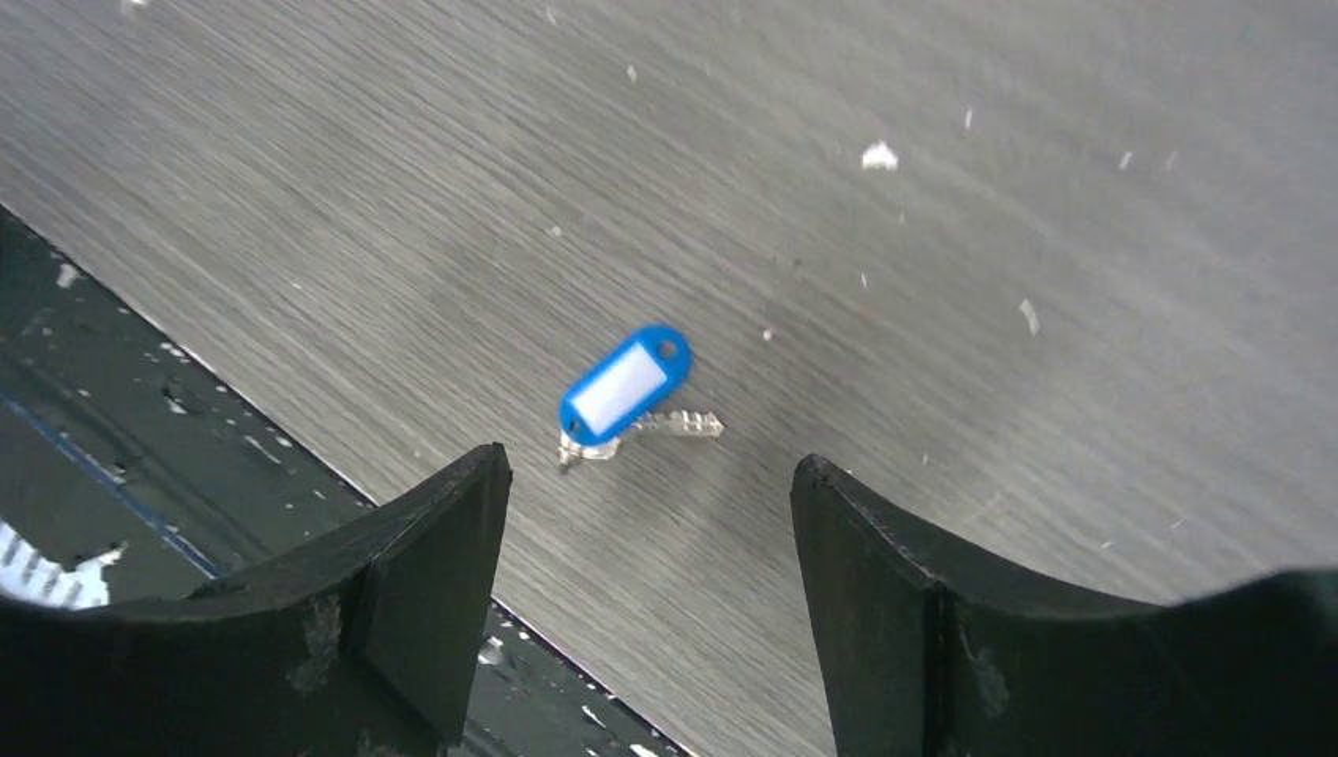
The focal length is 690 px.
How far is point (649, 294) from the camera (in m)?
0.221
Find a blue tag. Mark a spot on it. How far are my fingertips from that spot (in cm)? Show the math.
Where the fingertips would meet: pixel (646, 470), depth: about 14.9 cm
Blue tag: pixel (642, 369), depth: about 22.0 cm
Ahead = object depth - fingertip depth = 22.0 - 14.9 = 7.1 cm
Right of the fingertips: about -0.3 cm
Down from the fingertips: about -2.4 cm
Distance = sqrt(ahead^2 + right^2 + down^2) = sqrt(7.1^2 + (-0.3)^2 + (-2.4)^2) = 7.5 cm
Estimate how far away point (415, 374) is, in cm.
23.8
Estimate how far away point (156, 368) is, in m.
0.258
